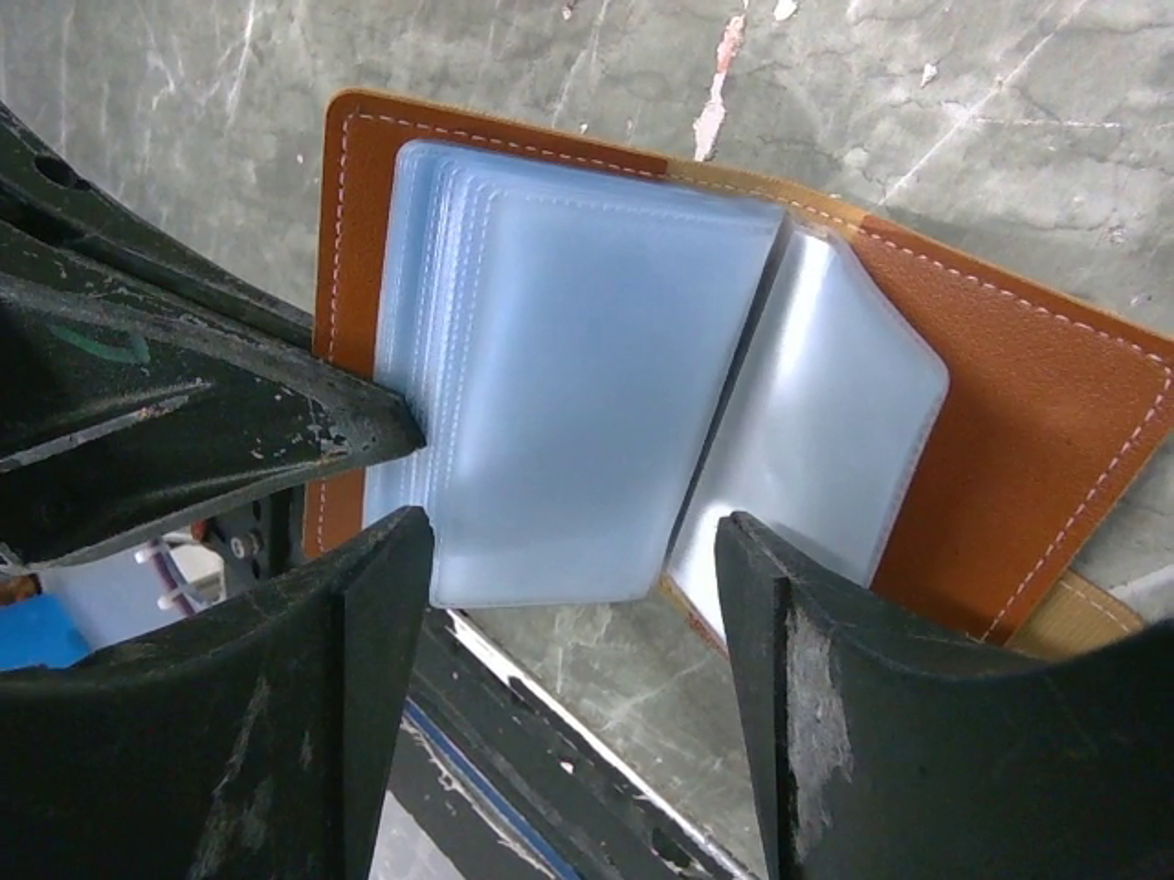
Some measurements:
what is distance of the card holder located at (560,334) to the camera
Measure in inches. Leave out the unit. 5.1
What's the actual width across the card holder located at (560,334) in inches? Leave out the unit. 2.6
